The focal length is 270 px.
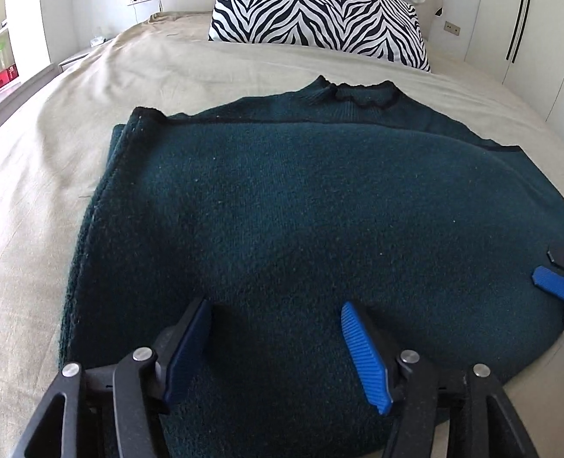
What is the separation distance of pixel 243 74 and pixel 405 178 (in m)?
0.25

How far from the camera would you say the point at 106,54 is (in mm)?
419

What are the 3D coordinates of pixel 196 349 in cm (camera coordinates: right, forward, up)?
(-3.0, 8.3, -4.3)

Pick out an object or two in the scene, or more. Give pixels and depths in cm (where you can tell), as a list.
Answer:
- beige bed sheet (15, 194)
- zebra pillow (317, 18): 45.2 cm
- dark teal knit sweater (296, 212): 13.1 cm

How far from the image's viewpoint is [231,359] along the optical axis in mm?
91

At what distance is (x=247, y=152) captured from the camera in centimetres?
15.7

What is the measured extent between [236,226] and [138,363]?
7.6 centimetres

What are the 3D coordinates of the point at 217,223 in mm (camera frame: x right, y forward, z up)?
(-31, 124, 3)

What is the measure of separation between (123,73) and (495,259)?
495 mm

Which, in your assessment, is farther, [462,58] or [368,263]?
[462,58]

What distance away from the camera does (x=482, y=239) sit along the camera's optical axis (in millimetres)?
131

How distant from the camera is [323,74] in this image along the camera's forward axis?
31.3 centimetres

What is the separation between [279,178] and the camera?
145mm

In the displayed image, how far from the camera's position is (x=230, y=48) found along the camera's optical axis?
396mm

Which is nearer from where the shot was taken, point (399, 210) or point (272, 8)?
point (399, 210)

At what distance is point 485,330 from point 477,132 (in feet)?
1.03

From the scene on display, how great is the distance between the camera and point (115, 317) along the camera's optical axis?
8.8 cm

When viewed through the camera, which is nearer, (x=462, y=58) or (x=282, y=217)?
(x=282, y=217)
